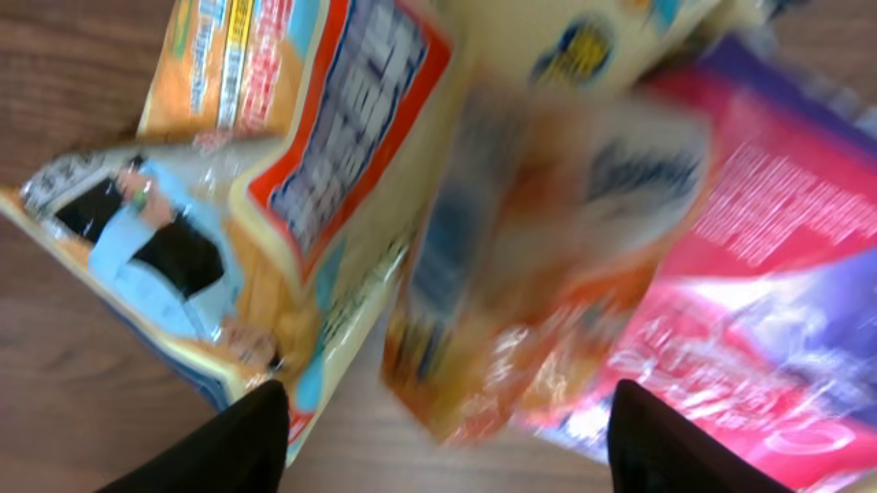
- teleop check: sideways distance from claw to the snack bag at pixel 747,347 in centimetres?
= right by 8.0
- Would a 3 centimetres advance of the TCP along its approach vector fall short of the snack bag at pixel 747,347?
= No
